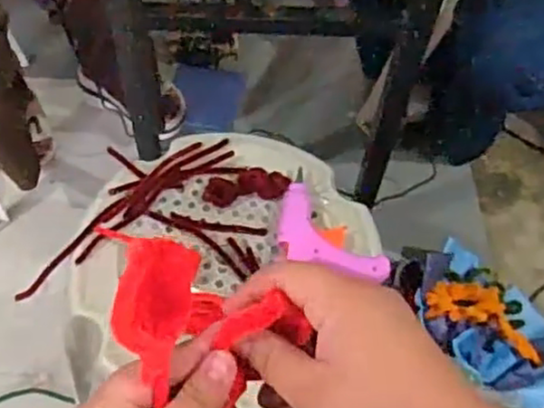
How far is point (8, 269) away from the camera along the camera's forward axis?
1.069m

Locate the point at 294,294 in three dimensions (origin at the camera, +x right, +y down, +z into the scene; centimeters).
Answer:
(1.0, 4.1, 32.3)

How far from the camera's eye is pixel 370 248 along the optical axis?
0.677m

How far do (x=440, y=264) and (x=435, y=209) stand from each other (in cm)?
16.1

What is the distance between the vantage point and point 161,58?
1.246 m

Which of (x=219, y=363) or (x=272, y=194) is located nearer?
(x=219, y=363)

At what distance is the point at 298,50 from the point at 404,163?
0.314 meters

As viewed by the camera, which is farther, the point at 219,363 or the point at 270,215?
the point at 270,215

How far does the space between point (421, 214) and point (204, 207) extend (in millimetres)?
586

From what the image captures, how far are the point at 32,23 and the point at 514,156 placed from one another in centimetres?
98.0

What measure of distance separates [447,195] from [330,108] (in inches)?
10.01

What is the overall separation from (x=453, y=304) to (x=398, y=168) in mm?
271

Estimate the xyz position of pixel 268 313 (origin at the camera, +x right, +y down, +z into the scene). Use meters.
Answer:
(-0.003, 0.050, 0.324)

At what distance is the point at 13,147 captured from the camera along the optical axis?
39.42 inches

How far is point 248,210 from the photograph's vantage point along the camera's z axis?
692 mm

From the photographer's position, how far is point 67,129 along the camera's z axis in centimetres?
122.6

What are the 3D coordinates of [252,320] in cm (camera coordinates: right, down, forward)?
(-1.0, 5.4, 32.7)

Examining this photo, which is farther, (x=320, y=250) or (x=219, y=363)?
(x=320, y=250)

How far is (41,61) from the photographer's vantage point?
129.9 centimetres

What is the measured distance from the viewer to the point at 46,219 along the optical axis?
109.1 centimetres

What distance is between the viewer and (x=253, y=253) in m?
0.665
